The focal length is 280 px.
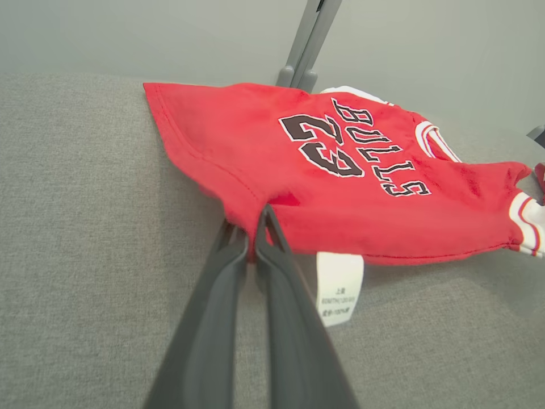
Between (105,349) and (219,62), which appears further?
(219,62)

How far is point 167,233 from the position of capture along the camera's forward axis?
0.21m

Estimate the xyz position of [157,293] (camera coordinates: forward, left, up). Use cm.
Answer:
(18.5, 8.0, -6.2)

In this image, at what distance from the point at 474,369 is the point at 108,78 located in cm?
47.7

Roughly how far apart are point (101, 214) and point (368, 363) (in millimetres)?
230

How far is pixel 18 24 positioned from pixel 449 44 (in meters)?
1.04

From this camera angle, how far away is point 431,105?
92.6cm

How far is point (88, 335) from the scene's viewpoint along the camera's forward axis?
0.16 m

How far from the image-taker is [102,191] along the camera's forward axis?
0.21 m

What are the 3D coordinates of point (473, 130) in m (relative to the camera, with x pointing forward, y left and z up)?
(0.532, -0.368, 0.136)

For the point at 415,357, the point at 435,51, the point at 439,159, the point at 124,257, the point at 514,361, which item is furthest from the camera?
the point at 435,51

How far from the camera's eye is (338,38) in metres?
0.70

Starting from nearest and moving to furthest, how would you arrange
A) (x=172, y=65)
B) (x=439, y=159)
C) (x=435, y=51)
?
(x=439, y=159), (x=172, y=65), (x=435, y=51)

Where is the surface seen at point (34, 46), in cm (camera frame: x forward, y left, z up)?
(52.1, 52.2, 35.0)

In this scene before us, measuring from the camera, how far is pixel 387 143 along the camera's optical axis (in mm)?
370

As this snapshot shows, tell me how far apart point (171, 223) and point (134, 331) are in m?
0.08

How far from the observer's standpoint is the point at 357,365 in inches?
8.07

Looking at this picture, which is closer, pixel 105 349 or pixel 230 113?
pixel 105 349

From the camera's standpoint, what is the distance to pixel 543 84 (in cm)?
93.8

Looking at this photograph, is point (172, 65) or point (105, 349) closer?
point (105, 349)

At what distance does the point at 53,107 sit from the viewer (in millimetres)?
253

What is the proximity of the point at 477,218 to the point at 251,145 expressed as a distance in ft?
0.81

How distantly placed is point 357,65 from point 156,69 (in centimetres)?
53.4
